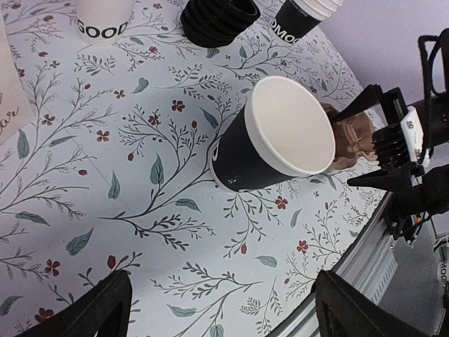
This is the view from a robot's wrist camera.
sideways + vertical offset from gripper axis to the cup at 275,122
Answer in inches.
2.0in to the right; 1.1in up.

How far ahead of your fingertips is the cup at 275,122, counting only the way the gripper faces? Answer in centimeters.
Approximately 15.8cm.

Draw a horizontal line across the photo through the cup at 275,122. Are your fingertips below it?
Yes.

